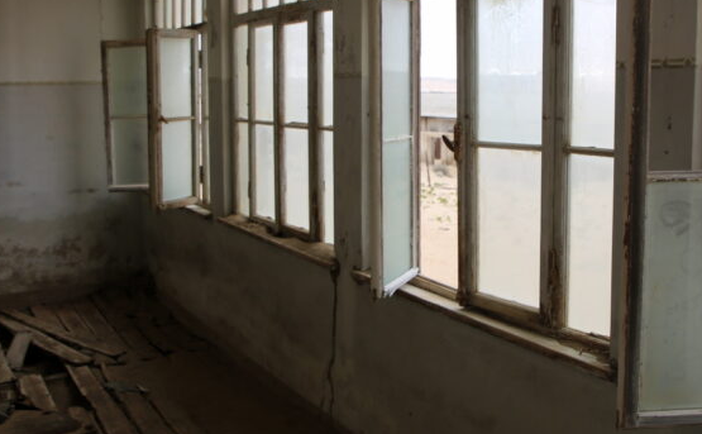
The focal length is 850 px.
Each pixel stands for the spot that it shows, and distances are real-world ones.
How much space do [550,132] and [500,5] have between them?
1.83 feet

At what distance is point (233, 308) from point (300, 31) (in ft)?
6.15

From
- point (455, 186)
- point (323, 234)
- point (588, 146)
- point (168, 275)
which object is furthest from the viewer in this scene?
point (168, 275)

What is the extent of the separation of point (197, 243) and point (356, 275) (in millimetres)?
2437

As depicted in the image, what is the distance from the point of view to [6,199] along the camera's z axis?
7.03 metres

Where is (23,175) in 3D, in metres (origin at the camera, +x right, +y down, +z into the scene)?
(-2.59, -0.33, 7.05)

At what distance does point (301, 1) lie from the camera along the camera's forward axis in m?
4.53

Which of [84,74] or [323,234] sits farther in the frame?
[84,74]

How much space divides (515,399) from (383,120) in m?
1.13

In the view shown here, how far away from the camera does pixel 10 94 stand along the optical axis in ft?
22.7

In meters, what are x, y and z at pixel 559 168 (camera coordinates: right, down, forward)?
(0.70, -0.16, 2.81)

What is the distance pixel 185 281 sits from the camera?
645cm

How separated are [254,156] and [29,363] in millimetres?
2109

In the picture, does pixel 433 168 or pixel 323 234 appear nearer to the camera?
pixel 433 168

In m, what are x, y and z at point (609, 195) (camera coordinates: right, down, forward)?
(0.83, -0.07, 2.66)

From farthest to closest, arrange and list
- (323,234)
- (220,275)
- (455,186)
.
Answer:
(220,275)
(323,234)
(455,186)

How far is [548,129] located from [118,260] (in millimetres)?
5398

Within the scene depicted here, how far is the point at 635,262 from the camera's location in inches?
77.4

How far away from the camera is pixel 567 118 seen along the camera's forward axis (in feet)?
9.12

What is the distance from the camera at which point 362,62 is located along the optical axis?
3.82 m

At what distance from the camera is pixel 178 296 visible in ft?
21.8

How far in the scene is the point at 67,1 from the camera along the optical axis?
706 centimetres

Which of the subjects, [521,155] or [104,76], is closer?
[521,155]
